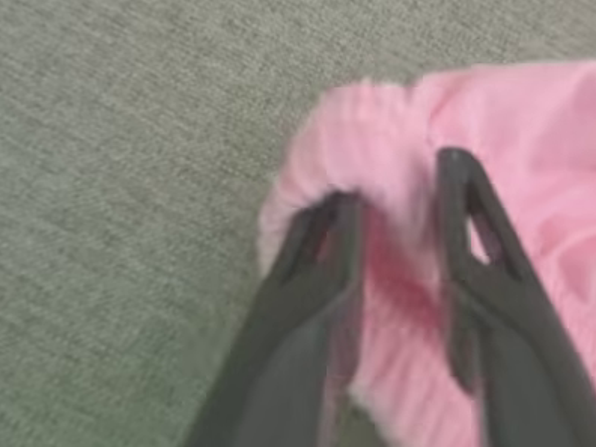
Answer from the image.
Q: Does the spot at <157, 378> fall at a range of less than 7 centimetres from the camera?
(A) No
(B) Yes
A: A
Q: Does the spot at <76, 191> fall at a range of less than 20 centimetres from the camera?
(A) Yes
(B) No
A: A
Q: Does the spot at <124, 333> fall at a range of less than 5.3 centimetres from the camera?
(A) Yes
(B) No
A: B
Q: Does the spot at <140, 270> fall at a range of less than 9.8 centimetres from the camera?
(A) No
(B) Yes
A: A
